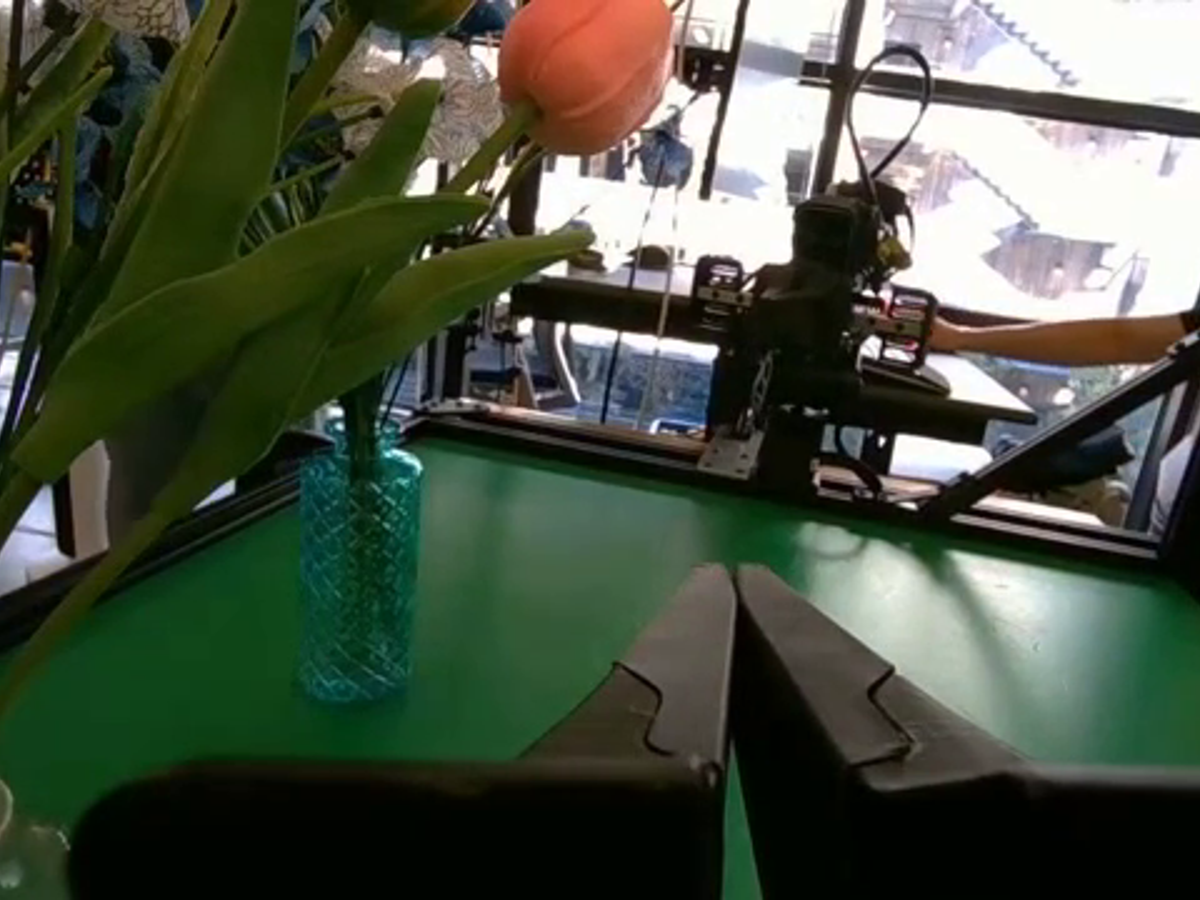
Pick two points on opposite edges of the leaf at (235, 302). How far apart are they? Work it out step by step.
Physical size ~ 9.0 cm
Edge pixels: (31, 430), (400, 200)
Size in pixels = sqrt((400 - 31)**2 + (430 - 200)**2) = 435 px
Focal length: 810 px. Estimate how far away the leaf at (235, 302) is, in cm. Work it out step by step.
Distance = focal length * physical size / size in pixels = 810 * 9.0 / 435 = 16.8 cm
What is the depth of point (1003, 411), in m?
1.100
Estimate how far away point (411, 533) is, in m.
0.397
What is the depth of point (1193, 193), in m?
3.177
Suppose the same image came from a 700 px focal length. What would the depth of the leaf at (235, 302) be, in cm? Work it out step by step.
Distance = focal length * physical size / size in pixels = 700 * 9.0 / 435 = 14.5 cm
